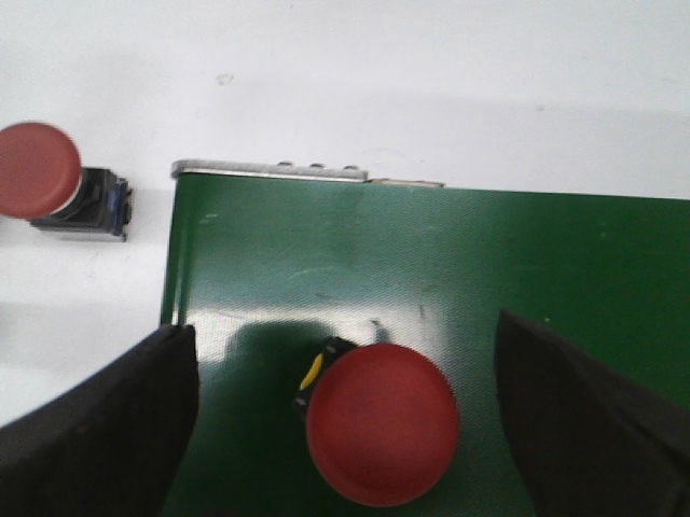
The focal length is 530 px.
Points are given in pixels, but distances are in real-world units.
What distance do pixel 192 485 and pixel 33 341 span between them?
0.128 m

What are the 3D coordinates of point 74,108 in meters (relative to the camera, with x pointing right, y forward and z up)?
(-0.146, 0.288, 0.068)

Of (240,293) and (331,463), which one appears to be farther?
(240,293)

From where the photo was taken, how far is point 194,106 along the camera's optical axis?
0.293m

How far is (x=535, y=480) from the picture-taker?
0.325ft

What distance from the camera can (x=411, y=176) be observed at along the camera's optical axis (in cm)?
29.5

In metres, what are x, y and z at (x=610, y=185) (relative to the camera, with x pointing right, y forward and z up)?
(0.151, 0.305, 0.028)

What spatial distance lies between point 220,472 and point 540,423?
0.133m

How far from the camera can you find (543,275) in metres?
0.218

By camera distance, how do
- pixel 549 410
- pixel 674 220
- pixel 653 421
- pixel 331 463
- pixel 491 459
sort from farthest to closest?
pixel 674 220
pixel 491 459
pixel 331 463
pixel 549 410
pixel 653 421

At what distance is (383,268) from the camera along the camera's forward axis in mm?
213

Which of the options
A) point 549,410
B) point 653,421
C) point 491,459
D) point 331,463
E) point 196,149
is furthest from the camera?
point 196,149

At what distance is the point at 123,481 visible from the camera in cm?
8.4

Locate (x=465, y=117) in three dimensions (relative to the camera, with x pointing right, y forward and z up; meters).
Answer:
(0.069, 0.306, 0.067)

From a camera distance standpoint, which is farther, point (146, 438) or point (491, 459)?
point (491, 459)

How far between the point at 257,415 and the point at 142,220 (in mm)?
134

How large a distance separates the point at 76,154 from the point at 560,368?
194mm

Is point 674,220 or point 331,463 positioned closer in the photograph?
point 331,463

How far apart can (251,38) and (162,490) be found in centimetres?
26.1

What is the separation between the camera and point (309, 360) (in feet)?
0.666

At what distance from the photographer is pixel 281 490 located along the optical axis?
0.192 meters

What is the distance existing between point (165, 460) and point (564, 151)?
0.908ft

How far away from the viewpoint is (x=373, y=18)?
0.312 metres
